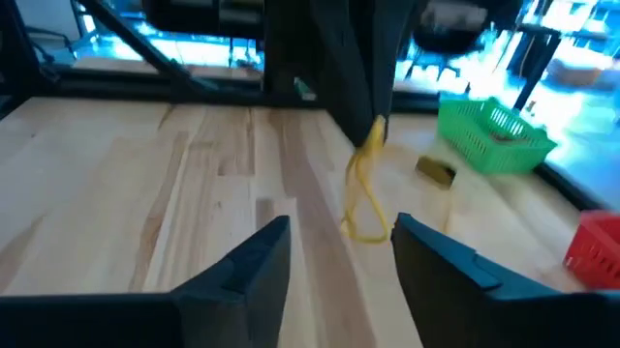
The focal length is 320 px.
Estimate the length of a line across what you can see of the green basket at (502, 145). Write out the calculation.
Actual span ~ 16.1 cm
Edge pixels: (441, 104), (534, 166)
Span in the image = sqrt((534 - 441)**2 + (166 - 104)**2) = 112 px
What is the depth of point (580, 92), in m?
3.605
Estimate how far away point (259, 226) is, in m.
0.310
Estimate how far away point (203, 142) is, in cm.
41.6
